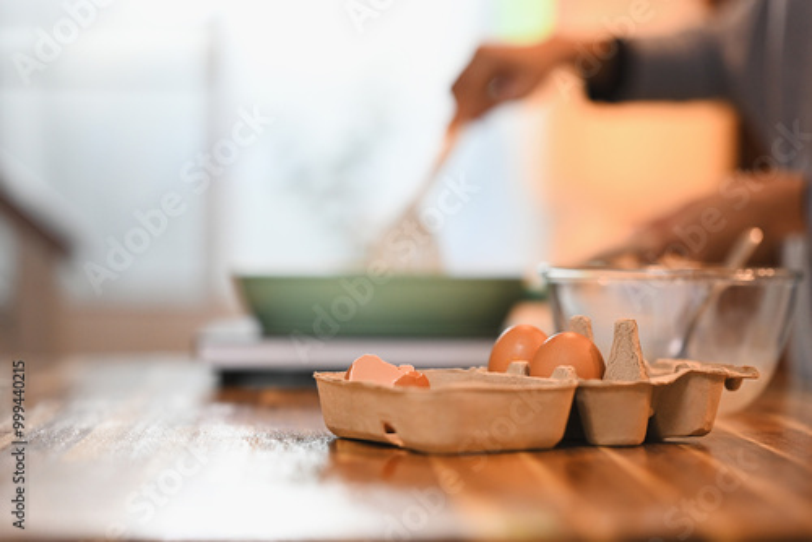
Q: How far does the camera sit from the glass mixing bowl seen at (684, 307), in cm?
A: about 114.7 centimetres
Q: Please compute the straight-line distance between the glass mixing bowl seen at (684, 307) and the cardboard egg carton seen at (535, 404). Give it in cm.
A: about 24.9 centimetres
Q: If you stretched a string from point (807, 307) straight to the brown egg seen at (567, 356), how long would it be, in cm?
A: about 75.5 centimetres
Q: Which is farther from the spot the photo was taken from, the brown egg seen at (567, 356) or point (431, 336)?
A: point (431, 336)
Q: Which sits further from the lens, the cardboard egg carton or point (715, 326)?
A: point (715, 326)
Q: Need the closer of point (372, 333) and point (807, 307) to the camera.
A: point (372, 333)
